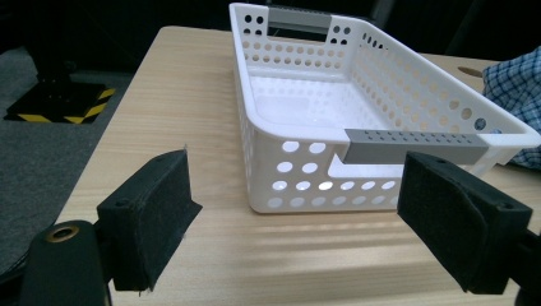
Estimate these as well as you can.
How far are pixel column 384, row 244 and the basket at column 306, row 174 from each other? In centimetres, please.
7.0

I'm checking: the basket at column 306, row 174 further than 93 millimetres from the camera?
Yep

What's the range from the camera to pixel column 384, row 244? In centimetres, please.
17.1

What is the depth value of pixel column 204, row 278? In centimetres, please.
14.1

